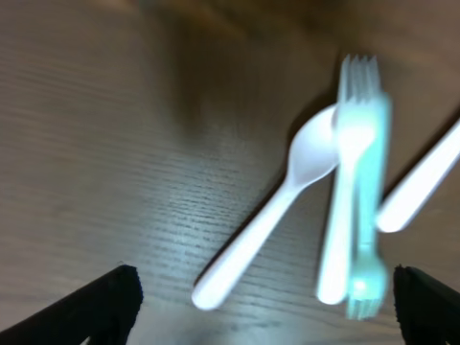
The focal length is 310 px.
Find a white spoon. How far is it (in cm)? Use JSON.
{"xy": [313, 154], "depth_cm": 18.7}
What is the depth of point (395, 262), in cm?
22.0
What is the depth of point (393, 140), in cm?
19.9
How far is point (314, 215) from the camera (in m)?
0.205
